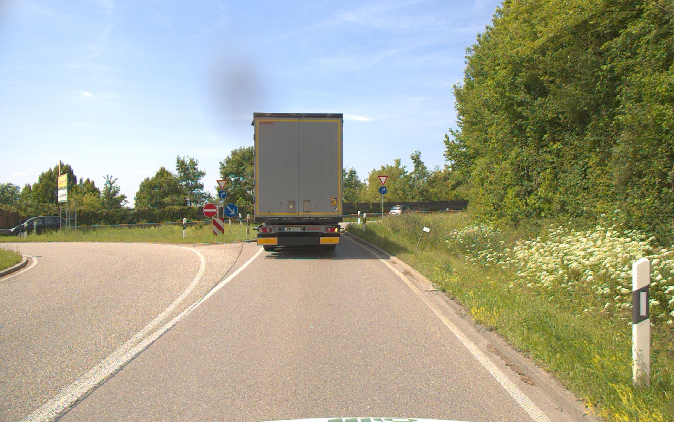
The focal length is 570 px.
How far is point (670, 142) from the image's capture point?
33.5ft

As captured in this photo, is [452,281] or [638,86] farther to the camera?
[638,86]

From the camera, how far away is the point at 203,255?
18099mm

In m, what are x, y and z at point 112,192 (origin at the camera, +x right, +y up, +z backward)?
(-23.09, 1.40, -56.84)

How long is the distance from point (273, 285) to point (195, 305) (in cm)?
238

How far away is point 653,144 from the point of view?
10.7 m

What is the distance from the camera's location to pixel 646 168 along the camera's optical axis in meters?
11.0

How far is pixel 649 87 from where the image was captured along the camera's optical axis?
37.2 feet

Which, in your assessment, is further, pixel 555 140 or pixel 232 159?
pixel 232 159

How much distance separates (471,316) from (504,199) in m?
14.6

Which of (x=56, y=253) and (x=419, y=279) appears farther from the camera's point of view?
(x=56, y=253)

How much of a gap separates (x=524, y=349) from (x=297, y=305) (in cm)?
402

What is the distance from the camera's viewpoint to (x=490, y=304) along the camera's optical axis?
25.8 feet

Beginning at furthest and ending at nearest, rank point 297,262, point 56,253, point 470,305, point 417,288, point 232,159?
point 232,159 → point 56,253 → point 297,262 → point 417,288 → point 470,305

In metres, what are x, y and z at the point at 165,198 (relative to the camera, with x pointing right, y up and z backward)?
(-22.26, 1.09, -71.47)

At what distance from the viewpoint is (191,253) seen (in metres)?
19.0

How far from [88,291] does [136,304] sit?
2.14 meters

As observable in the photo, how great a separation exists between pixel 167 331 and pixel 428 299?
4425 mm

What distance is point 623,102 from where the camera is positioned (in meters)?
12.0

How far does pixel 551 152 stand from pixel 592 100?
449cm

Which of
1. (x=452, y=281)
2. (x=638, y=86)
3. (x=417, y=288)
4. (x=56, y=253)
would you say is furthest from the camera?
(x=56, y=253)

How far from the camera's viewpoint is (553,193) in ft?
52.9

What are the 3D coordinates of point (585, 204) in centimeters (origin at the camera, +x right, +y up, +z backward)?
(592, 8, -1379)
